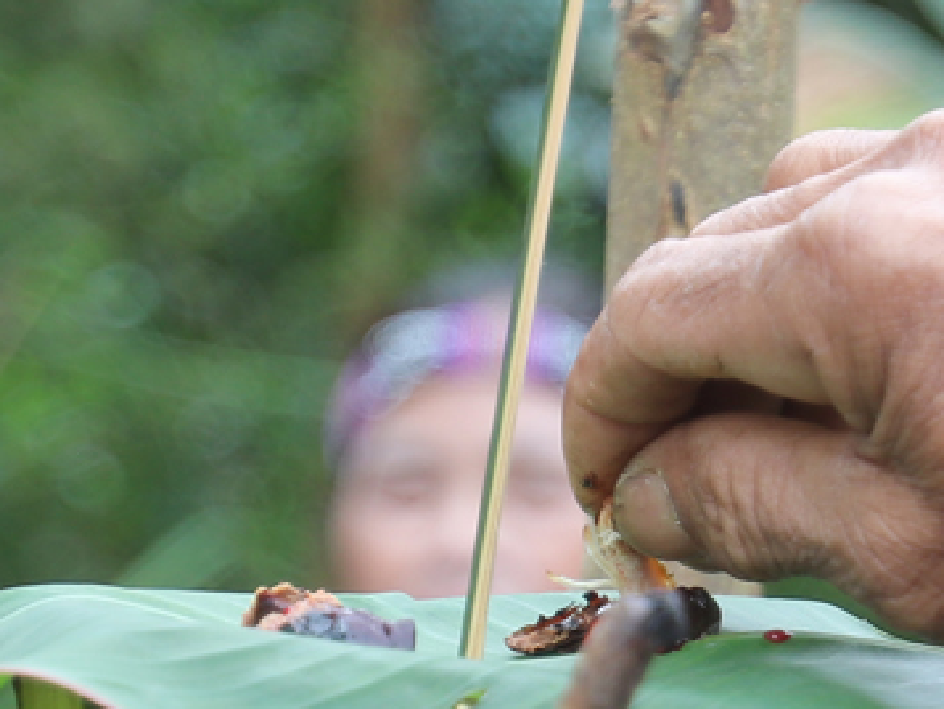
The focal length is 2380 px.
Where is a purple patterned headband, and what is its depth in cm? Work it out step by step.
Pixel: (434, 358)
Edge pixels: (331, 395), (583, 324)
Apparent span = sqrt((583 - 331)**2 + (395 - 324)**2) = 262 px
Real span ~ 16.0 cm
Distance = focal length * real span / apparent span = 2380 * 16.0 / 262 = 145.3 cm
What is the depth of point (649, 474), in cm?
75.2
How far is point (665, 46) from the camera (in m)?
1.053
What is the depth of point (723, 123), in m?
1.050
